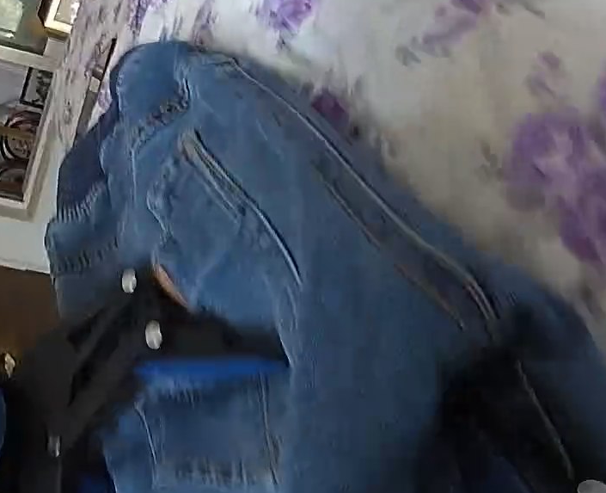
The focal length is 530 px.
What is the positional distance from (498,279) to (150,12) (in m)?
0.418

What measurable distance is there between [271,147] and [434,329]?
0.273 feet

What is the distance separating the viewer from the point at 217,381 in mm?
181

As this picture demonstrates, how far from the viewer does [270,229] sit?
0.497 ft

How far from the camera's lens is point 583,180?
0.311 feet

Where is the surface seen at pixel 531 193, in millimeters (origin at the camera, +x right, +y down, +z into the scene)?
(49, -11, 105)

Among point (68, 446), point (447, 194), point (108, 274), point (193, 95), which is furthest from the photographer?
point (108, 274)

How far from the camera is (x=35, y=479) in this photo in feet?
0.581

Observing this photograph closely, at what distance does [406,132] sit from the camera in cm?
14.3

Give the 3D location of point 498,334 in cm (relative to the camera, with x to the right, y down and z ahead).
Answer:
(4.0, 1.7, 10.0)

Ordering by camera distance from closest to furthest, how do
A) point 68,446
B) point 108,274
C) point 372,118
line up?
point 372,118 < point 68,446 < point 108,274

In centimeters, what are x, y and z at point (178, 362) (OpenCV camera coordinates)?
(-4.4, 4.2, 18.4)

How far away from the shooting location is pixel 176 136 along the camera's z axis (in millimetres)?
213

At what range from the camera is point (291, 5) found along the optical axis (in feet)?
0.678

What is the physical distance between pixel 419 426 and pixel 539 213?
0.049 meters

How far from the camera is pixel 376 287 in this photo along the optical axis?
0.385 feet

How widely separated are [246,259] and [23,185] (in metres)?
2.188

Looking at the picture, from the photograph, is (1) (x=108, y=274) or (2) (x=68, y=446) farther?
(1) (x=108, y=274)

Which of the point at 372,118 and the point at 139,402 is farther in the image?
the point at 139,402

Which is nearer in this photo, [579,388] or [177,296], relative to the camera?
[579,388]

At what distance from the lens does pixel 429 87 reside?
0.138 metres

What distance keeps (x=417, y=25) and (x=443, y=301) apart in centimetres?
8.4

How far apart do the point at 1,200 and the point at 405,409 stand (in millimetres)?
2153
